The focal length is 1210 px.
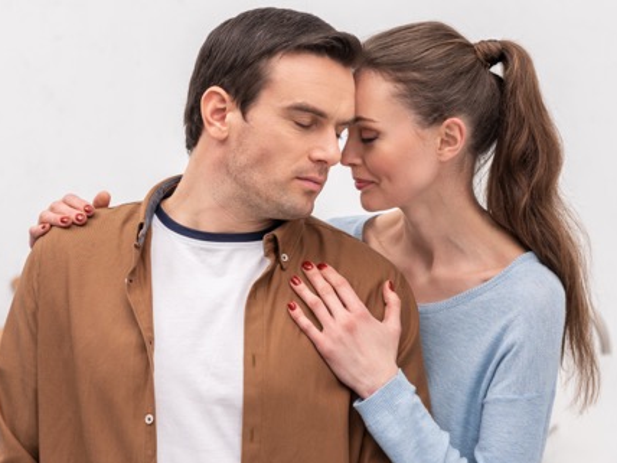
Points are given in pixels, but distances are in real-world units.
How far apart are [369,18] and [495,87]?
3.73 ft

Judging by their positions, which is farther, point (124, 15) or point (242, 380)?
point (124, 15)

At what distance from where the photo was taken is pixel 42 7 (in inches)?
111

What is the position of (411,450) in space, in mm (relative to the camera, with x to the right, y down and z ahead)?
(131, 278, 1545)

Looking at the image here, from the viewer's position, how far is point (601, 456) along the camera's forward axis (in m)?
2.95

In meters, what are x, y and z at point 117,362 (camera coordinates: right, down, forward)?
(-0.24, 0.16, 1.52)

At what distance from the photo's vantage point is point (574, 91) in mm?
2883

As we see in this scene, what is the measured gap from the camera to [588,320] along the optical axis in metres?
1.85

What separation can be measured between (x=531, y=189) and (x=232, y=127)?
47 centimetres

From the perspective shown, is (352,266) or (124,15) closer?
(352,266)

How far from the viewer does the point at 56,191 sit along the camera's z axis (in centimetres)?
284

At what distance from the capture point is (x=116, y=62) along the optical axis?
2.83 metres

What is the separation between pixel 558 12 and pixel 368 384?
1613 millimetres

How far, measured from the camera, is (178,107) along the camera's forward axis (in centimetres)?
285

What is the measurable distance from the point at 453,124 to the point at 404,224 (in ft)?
0.82

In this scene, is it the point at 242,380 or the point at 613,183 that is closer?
the point at 242,380

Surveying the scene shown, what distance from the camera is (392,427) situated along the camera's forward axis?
1.53m

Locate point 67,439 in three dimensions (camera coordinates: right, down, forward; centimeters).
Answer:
(-31, 27, 157)

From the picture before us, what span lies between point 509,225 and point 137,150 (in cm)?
128

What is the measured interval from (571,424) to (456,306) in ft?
4.39

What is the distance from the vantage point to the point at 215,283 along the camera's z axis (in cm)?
158
